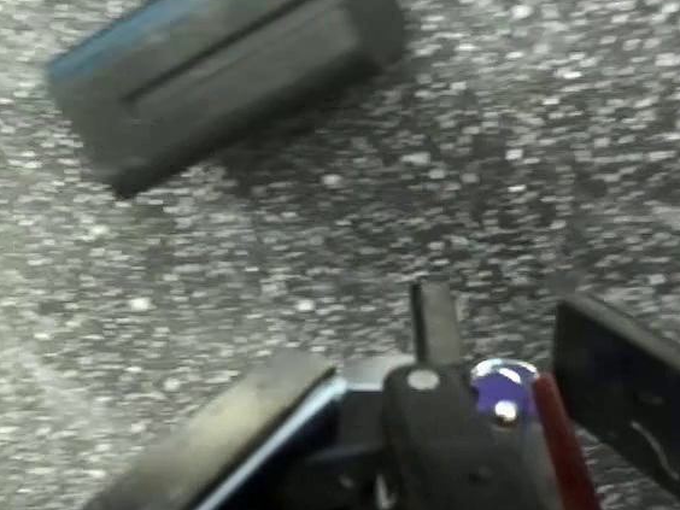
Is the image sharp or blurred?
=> Noticeably blurred
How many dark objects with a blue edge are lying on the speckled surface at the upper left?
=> There is one such object.
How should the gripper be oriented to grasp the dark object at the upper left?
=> Rotated to close across its narrower sides
which one is more distant the spot at (539, 188) or the spot @ (232, 48)
Tell me briefly.
=> That would be the spot at (539, 188).
